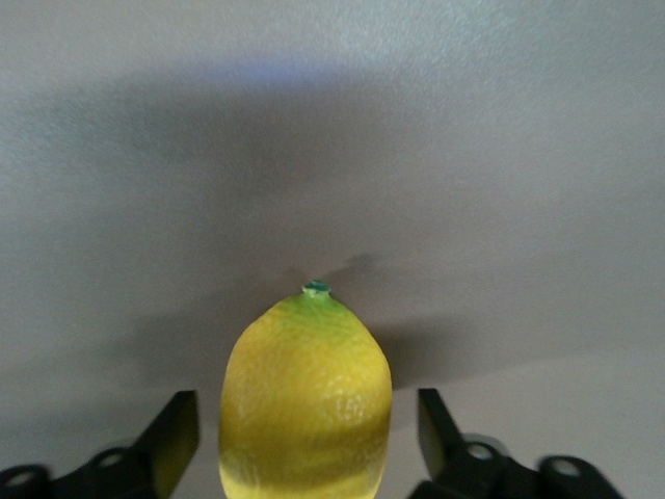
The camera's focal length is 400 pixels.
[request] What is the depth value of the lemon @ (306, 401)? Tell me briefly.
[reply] Estimated at 12.1 centimetres.
